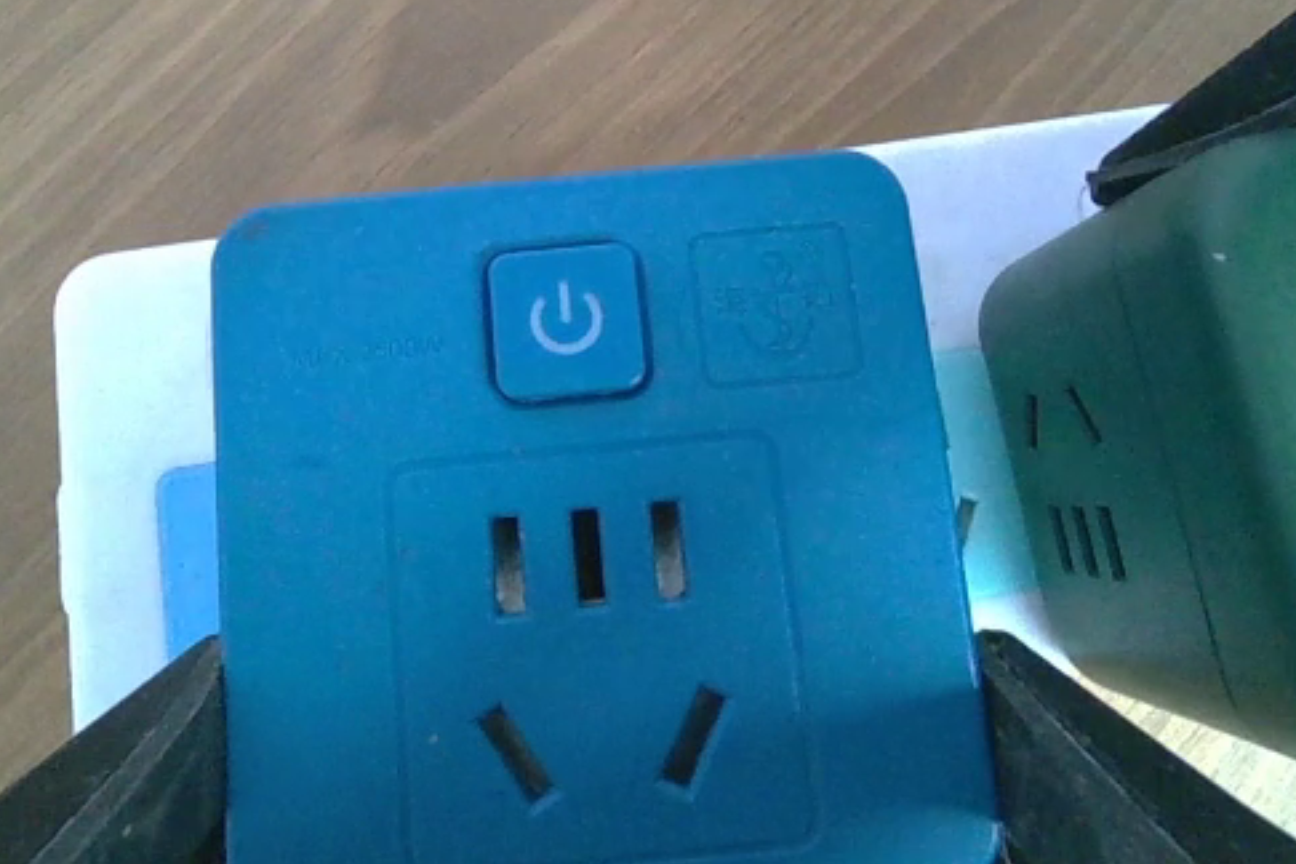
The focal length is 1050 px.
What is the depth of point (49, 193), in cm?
18.2
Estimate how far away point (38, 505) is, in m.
0.17
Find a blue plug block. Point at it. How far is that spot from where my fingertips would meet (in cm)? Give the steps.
Where the fingertips would meet: at (615, 701), depth ≈ 9.5 cm
Blue plug block: at (596, 622), depth ≈ 8.1 cm
Forward = object depth − fingertip depth = 8.1 − 9.5 = -1.4 cm
Right of the fingertips ≈ -0.2 cm
Down from the fingertips ≈ -1.1 cm
Total distance = √(forward² + right² + down²) = √((-1.4)² + (-0.2)² + (-1.1)²) = 1.8 cm
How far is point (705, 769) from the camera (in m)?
0.08
